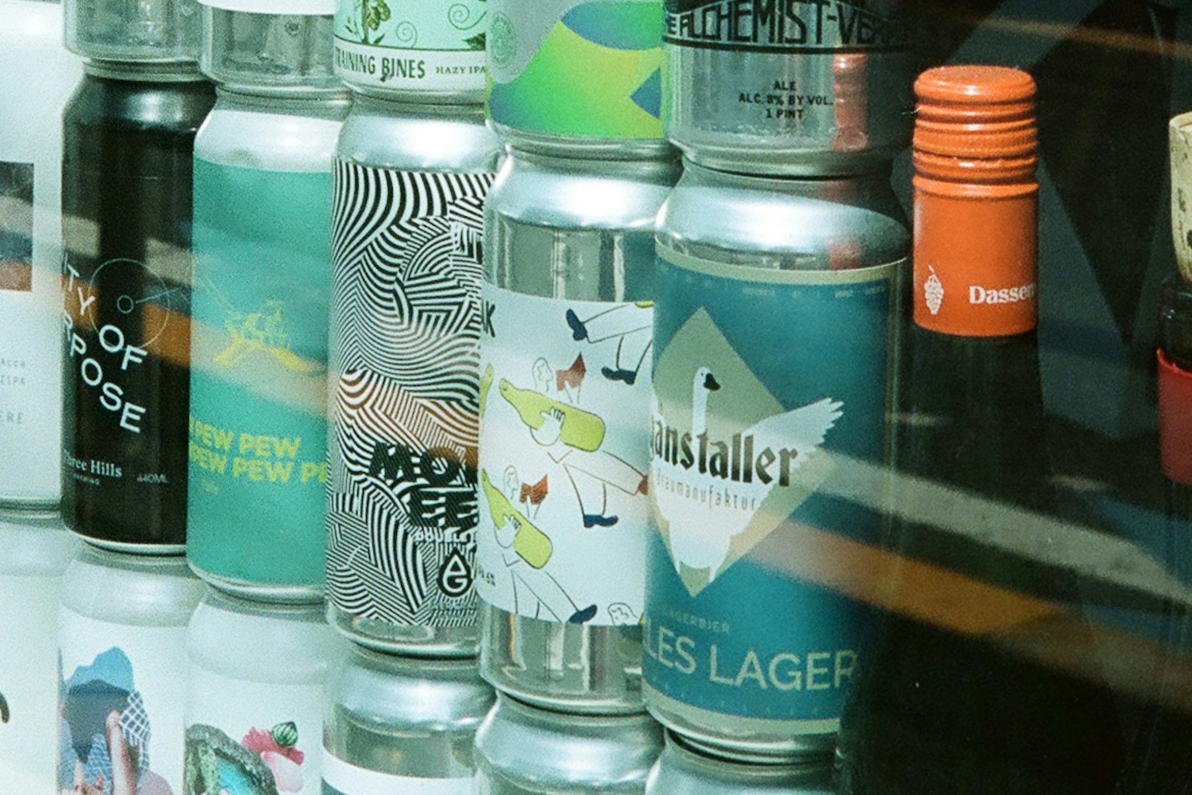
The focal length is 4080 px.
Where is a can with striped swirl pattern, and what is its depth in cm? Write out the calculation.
Pixel: (407, 377)
Edges: (401, 649), (417, 110)
Size in the image = √((417 − 401)² + (649 − 110)²) = 539 px
Physical size ≈ 15.2 cm
Distance = focal length × physical size / size in the image = 4080 × 15.2 / 539 = 115.1 cm
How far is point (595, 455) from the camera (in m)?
1.093
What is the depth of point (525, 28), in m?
1.091
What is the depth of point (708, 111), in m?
1.047
